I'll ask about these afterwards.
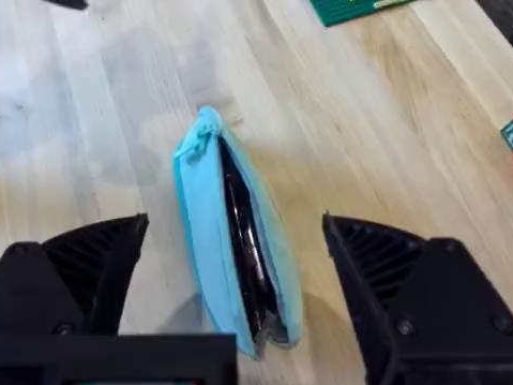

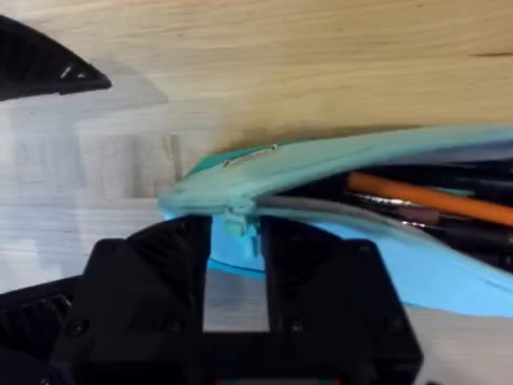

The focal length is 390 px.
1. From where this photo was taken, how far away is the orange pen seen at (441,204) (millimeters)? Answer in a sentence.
The distance between the lens and the orange pen seen at (441,204) is 222 mm.
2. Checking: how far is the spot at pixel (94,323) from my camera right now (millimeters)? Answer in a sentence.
The camera sees the spot at pixel (94,323) at a depth of 108 mm.
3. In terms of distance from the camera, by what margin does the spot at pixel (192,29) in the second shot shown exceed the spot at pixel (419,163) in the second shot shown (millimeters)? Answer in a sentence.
The range offset of the spot at pixel (192,29) in the second shot shown beyond the spot at pixel (419,163) in the second shot shown is 47 mm.
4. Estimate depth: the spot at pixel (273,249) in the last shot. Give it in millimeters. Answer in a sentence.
The camera is separated from the spot at pixel (273,249) in the last shot by 150 mm.
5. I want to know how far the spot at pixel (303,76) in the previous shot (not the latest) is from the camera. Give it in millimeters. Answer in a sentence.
The depth of the spot at pixel (303,76) in the previous shot (not the latest) is 487 mm.
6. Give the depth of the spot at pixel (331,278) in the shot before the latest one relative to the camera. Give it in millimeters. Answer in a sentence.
From the lens, the spot at pixel (331,278) in the shot before the latest one is about 398 mm away.
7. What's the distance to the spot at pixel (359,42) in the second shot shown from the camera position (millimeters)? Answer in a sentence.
Judging by eye, the spot at pixel (359,42) in the second shot shown is 264 mm from the camera.
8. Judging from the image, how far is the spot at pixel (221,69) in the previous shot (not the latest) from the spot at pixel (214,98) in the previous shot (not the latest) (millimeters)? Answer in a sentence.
From the spot at pixel (221,69) in the previous shot (not the latest) to the spot at pixel (214,98) in the previous shot (not the latest) it is 44 mm.
